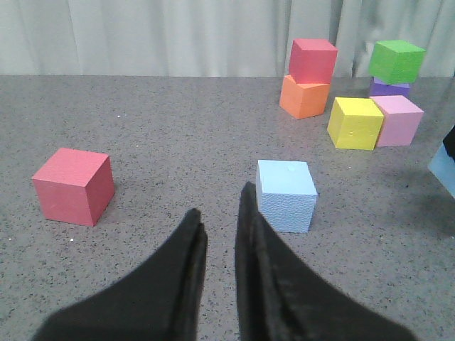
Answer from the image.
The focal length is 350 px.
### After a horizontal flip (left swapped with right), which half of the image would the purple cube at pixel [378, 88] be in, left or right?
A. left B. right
A.

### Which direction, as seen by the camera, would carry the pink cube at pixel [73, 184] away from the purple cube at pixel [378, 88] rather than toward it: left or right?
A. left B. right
A.

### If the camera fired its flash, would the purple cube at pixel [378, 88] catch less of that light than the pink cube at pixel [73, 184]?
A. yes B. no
A.

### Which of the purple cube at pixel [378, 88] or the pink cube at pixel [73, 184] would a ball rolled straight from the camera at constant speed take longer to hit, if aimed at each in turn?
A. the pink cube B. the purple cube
B.

